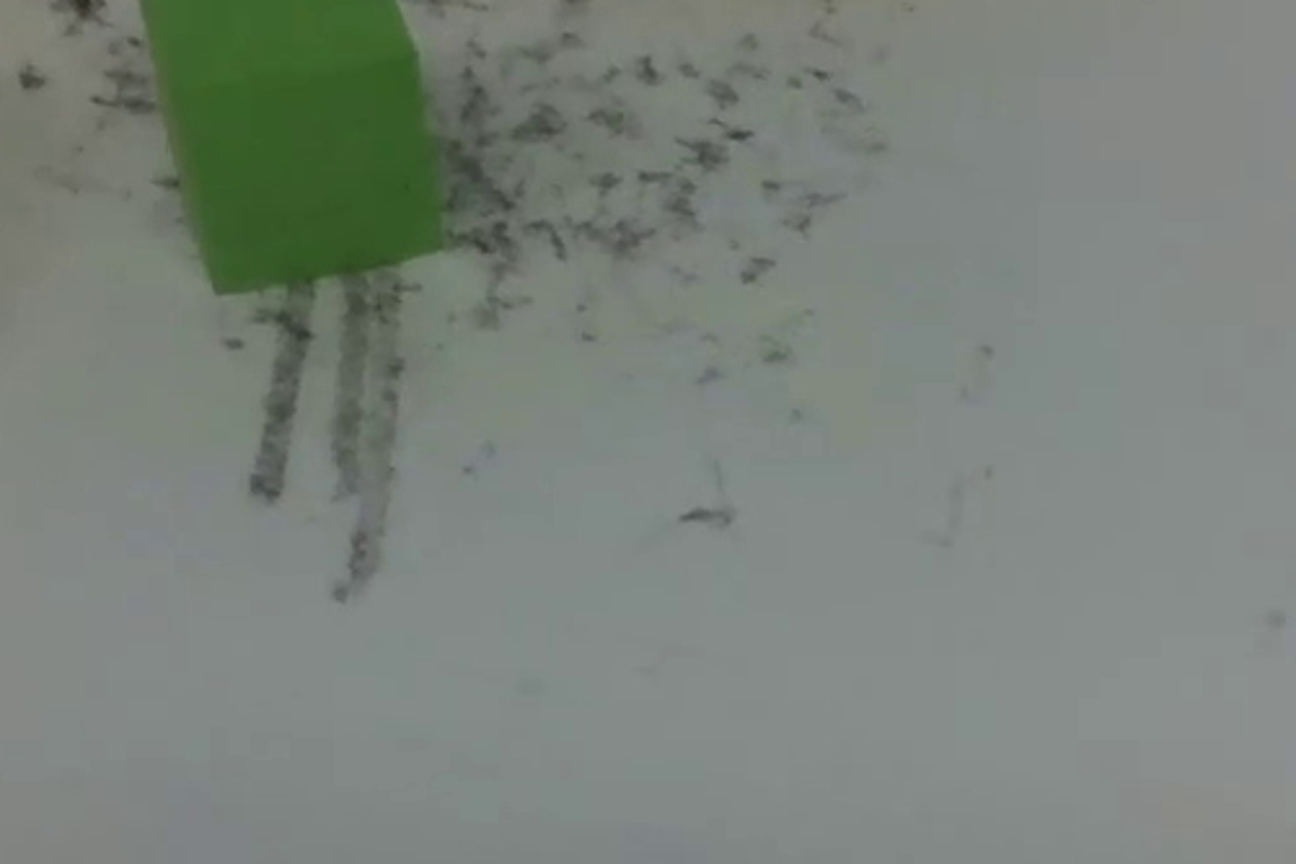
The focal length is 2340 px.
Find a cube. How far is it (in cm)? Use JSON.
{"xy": [280, 40], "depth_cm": 33.1}
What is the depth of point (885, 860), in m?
0.267
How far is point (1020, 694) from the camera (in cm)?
28.5
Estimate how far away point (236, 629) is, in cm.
29.4
